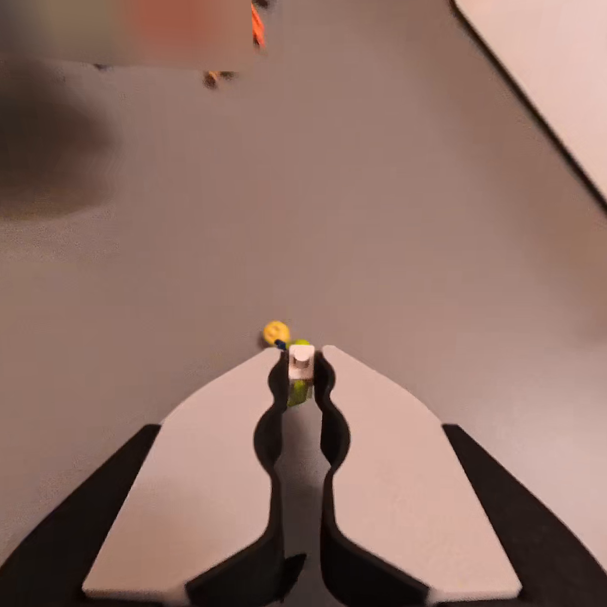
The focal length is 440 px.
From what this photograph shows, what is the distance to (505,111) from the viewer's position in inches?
9.06

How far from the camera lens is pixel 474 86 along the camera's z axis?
0.238 m

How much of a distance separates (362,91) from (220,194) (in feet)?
0.292

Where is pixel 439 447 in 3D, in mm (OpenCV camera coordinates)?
(28, 30, 85)

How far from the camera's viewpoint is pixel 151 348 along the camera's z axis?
190mm

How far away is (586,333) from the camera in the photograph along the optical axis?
0.585 ft

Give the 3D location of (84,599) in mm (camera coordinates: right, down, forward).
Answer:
(-31, 42, 56)

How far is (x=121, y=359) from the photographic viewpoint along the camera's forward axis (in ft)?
0.620

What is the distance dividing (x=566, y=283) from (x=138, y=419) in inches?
7.40

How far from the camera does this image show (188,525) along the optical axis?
0.067 meters

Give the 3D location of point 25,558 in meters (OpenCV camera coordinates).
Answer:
(-0.043, 0.040, 0.061)

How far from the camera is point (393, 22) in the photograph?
26.1cm

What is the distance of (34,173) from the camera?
0.780ft

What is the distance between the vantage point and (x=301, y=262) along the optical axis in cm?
20.3
